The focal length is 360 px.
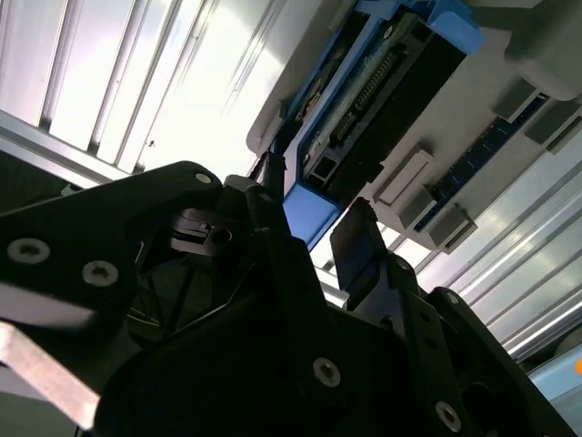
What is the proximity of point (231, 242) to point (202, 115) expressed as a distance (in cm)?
20.4

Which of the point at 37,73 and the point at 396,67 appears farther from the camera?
the point at 37,73

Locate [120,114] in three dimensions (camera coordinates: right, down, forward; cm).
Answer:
(-13.6, -8.1, 28.7)

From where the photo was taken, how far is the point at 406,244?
34.8 centimetres

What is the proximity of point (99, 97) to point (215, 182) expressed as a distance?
0.743ft

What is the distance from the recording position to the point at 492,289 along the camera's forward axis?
1.235 feet

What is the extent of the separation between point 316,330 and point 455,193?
24.5 centimetres

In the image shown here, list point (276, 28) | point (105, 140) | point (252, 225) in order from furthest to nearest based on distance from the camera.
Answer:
1. point (105, 140)
2. point (276, 28)
3. point (252, 225)

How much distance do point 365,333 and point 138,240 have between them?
0.06 m

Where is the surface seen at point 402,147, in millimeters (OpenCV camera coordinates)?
(90, -55, 286)

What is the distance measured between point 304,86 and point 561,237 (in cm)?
28.6

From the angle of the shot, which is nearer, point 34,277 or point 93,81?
point 34,277

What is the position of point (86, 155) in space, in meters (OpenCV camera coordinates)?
(-0.172, -0.051, 0.304)

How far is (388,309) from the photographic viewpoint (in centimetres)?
10.1

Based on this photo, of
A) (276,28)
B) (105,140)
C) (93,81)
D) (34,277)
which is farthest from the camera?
(105,140)

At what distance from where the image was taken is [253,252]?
3.81 inches

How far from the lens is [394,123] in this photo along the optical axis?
5.04 inches

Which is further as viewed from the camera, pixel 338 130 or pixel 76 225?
pixel 338 130

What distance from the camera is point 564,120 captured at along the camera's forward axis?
25.3 cm

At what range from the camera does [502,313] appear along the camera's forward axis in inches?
15.51

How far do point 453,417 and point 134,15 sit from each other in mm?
290

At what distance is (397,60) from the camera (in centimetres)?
11.7

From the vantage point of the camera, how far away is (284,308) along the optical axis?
0.246ft
